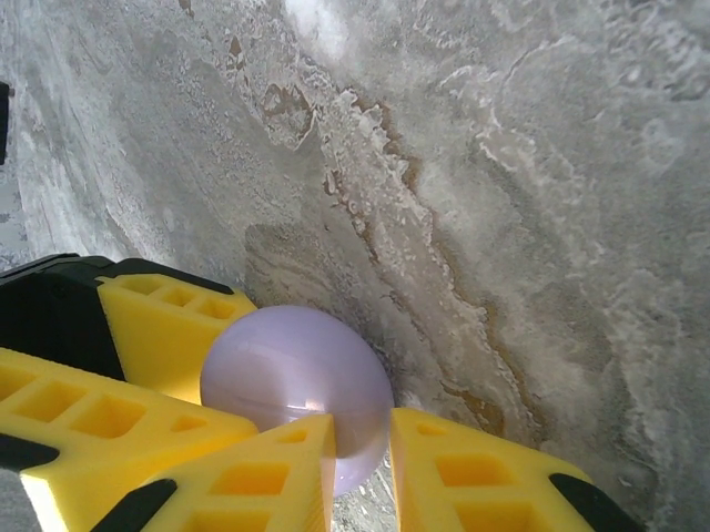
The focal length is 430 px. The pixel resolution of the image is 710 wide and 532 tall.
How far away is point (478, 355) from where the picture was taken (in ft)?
0.28

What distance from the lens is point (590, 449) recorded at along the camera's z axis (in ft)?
0.24

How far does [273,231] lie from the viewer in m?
0.13

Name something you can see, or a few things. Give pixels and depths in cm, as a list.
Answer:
- lilac case [293,378]: 9.3 cm

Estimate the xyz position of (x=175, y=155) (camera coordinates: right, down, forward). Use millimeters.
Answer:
(-70, -43, 167)

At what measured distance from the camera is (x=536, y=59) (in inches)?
2.69

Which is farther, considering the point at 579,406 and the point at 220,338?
the point at 220,338

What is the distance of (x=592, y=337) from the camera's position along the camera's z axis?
7.0 centimetres

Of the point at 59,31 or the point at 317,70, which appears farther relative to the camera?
the point at 59,31

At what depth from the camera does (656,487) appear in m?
0.07

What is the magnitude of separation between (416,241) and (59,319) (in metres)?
0.11

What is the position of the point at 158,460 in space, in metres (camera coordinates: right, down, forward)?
(-0.036, 0.036, 0.079)

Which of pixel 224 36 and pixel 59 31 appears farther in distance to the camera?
pixel 59 31

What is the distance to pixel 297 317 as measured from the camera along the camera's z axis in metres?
0.10

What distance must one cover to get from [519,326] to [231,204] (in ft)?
0.33

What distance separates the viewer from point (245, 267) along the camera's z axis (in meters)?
0.15

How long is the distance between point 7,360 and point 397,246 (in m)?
0.09
